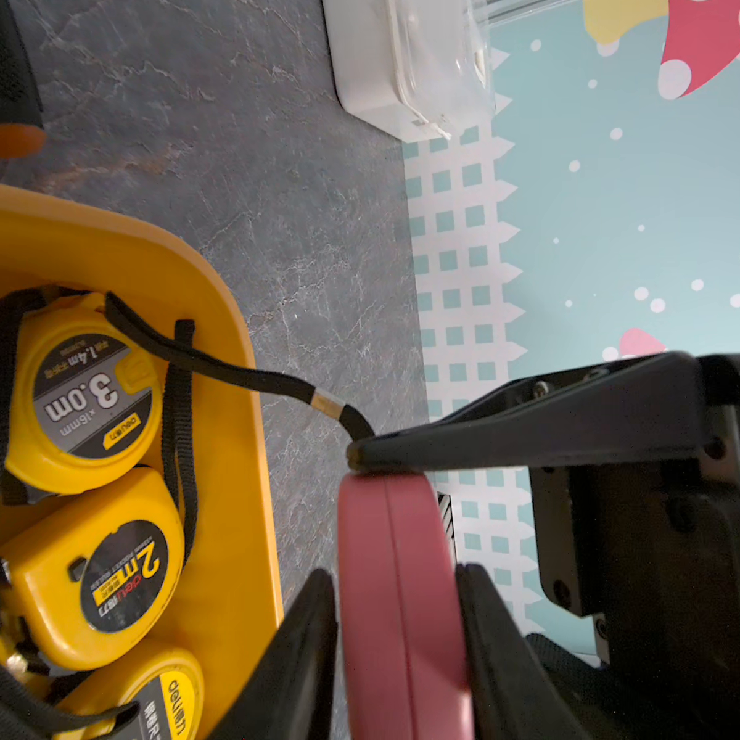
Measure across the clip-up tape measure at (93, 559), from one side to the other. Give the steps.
Real size: about 5.7 cm
Edges: (61, 508), (143, 637)
Size in the image = sqrt((143 - 61)^2 + (637 - 508)^2) = 153 px
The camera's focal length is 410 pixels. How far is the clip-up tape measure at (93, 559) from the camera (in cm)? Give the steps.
Depth = focal length * real size / size in the image = 410 * 5.7 / 153 = 15.3 cm
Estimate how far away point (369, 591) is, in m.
0.082
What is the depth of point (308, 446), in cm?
33.1
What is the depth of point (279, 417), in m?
0.298
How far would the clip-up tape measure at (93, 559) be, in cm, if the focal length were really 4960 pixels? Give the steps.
Depth = focal length * real size / size in the image = 4960 * 5.7 / 153 = 184.8 cm
